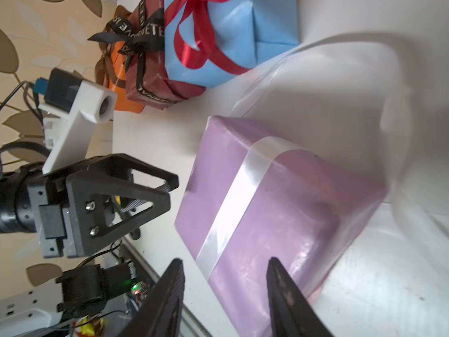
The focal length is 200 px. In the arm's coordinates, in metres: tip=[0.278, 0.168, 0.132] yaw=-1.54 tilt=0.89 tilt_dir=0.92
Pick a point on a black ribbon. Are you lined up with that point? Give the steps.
Black ribbon: pixel (144, 41)
Where the gripper would land, going straight down: (273, 243)
Gap right in the image ≈ -0.172 m
Gap up in the image ≈ 0.195 m
Image right, in the arm's axes = (cos(yaw), sin(yaw)) = (cos(-1.54), sin(-1.54)) = (0.031, -1.000)
Image up, in the arm's axes = (-sin(yaw), cos(yaw)) = (1.000, 0.031)
Move = gap right × image right + gap up × image up = -0.172 × (0.031, -1.000) + 0.195 × (1.000, 0.031) = (0.190, 0.178) m
Target = tip + move = (0.278, 0.168) + (0.190, 0.178) = (0.468, 0.346) m
Distance to move = √(0.190² + 0.178²) = 0.260 m
Lined up (within 0.02 m)? 0.260 ≥ 0.02, so no
